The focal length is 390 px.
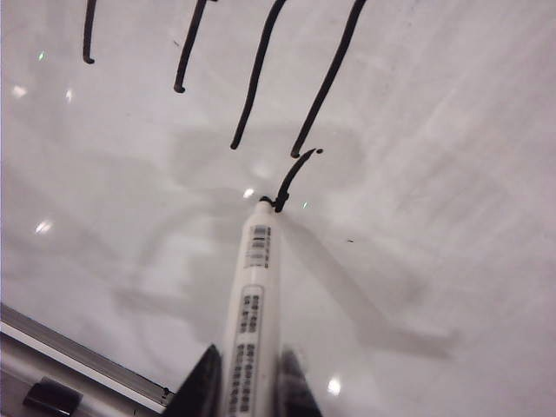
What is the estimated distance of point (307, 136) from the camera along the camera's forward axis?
0.154 meters

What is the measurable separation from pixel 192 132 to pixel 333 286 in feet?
0.319

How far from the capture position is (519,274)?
0.538ft

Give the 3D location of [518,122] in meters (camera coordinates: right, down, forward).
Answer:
(0.079, -0.028, 0.134)

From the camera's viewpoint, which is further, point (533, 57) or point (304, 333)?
point (304, 333)

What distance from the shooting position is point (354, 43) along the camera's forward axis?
13.3 cm

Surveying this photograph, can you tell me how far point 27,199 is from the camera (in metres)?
0.210

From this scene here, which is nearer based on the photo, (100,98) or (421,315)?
(100,98)

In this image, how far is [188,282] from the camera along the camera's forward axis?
8.49 inches

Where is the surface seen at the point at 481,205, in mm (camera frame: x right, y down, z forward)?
(76, -1, 152)

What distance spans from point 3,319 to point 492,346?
30.5cm

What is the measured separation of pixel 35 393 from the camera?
0.267m

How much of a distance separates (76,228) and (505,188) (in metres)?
0.204

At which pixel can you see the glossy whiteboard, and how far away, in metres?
(434, 174), 0.150 metres

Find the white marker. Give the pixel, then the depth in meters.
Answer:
(254,287), 0.115 meters

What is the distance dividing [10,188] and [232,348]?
0.177 m

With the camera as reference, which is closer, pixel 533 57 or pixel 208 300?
pixel 533 57

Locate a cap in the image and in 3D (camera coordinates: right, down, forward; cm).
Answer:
(51, 397), at (-15.7, 13.0, 26.9)

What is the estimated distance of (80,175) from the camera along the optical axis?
0.192 meters

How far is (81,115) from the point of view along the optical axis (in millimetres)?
173
